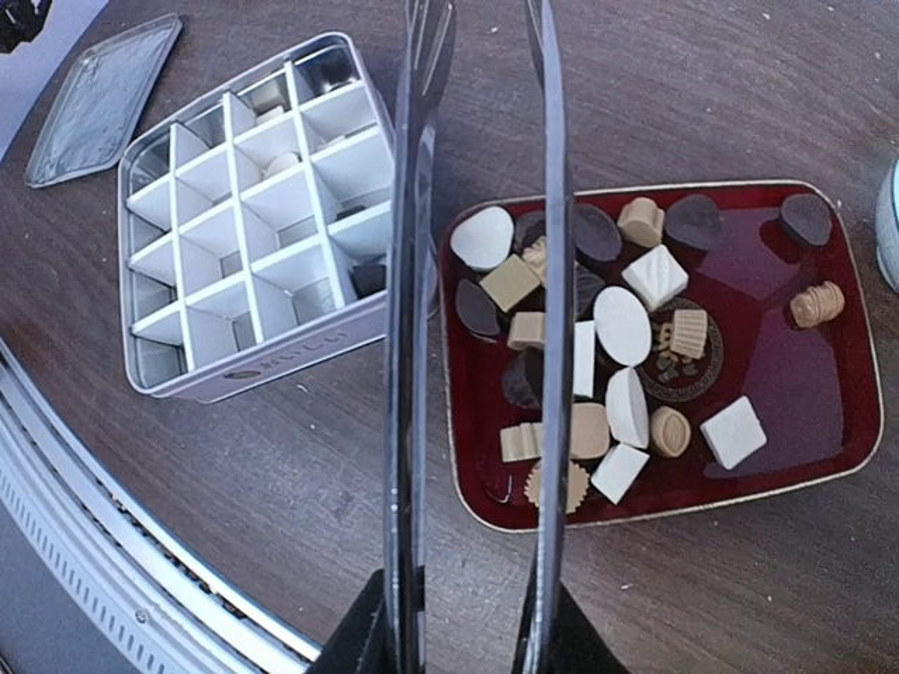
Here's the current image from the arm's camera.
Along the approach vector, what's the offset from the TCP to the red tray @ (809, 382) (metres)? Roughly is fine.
0.12 m
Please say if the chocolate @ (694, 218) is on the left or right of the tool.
right
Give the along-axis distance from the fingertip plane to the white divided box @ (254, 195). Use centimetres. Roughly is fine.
19 cm
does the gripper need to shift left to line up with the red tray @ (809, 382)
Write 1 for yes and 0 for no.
0
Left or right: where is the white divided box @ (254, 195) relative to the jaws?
left
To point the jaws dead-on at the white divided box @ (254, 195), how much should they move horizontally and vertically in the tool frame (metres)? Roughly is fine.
left 0.11 m; up 0.06 m
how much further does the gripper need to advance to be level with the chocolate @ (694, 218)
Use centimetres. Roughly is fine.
17 cm
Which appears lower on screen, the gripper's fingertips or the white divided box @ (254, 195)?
the gripper's fingertips
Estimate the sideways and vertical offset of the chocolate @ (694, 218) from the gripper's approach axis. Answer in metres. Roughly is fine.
right 0.12 m; up 0.05 m
